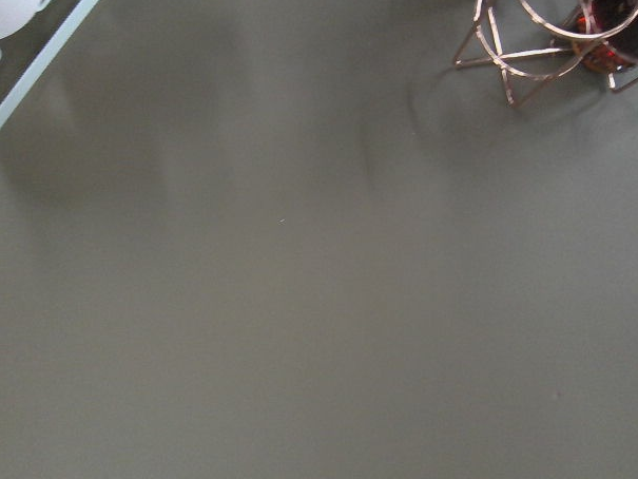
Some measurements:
I'd like the distance from the camera to point (132, 134).
A. 0.077m
B. 0.169m
C. 0.372m
D. 0.035m
C
I'd like the distance from the camera to point (618, 218).
A. 0.138m
B. 0.235m
C. 0.401m
D. 0.081m
C
I'd like the distance from the camera to point (233, 473).
A. 0.223m
B. 0.089m
C. 0.141m
D. 0.354m
D
I'd like the distance from the camera to point (169, 153).
A. 0.173m
B. 0.807m
C. 0.373m
D. 1.744m
C
I'd like the distance from the camera to point (469, 7).
A. 0.406m
B. 0.851m
A
I'd like the distance from the camera to point (345, 96).
A. 0.237m
B. 0.644m
C. 0.143m
D. 0.390m
D
